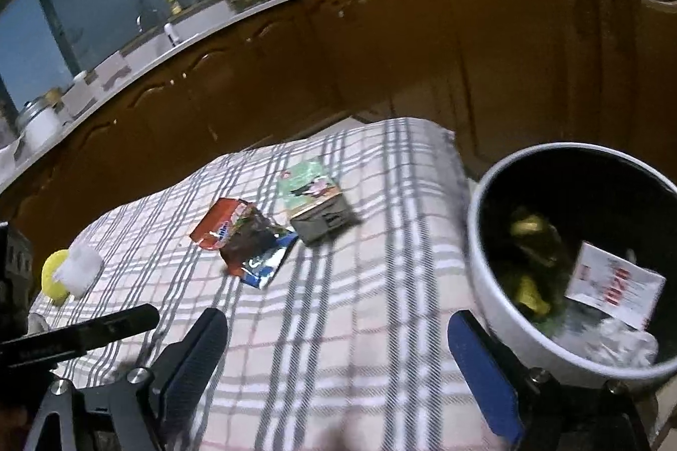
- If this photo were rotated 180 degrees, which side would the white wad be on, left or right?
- right
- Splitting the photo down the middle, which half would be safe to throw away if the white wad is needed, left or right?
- right
